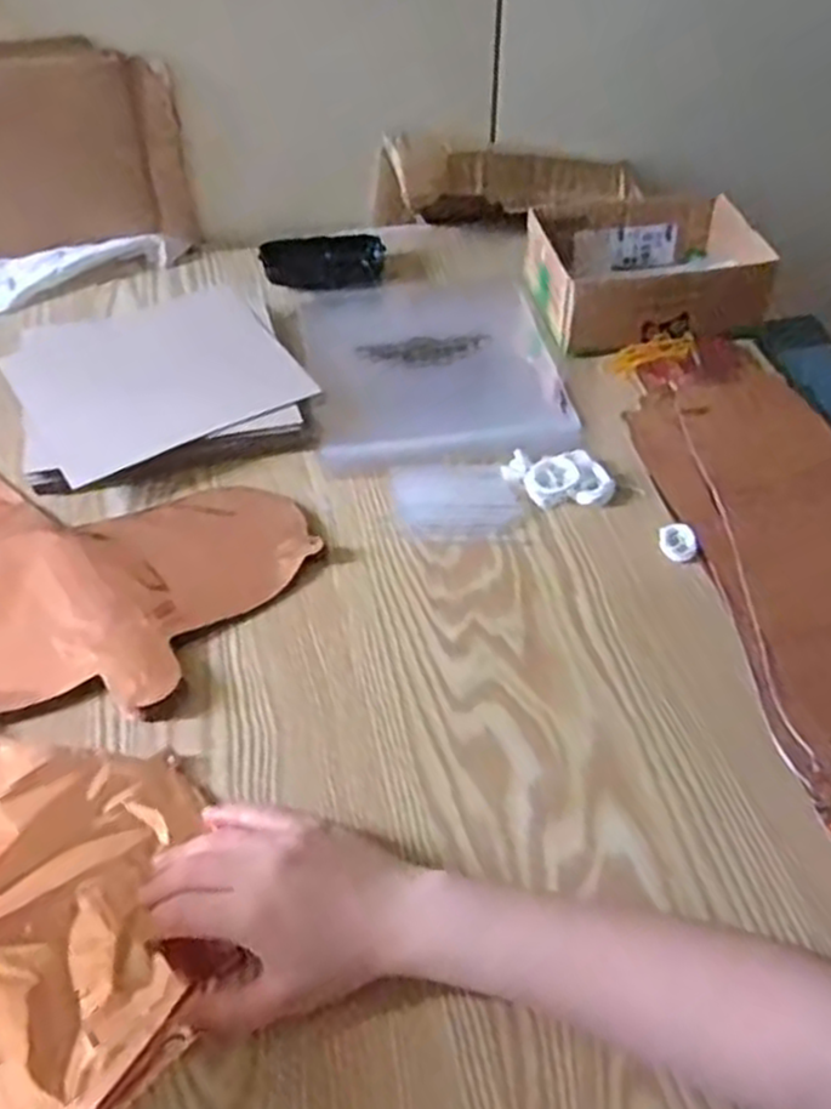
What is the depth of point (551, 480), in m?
0.640
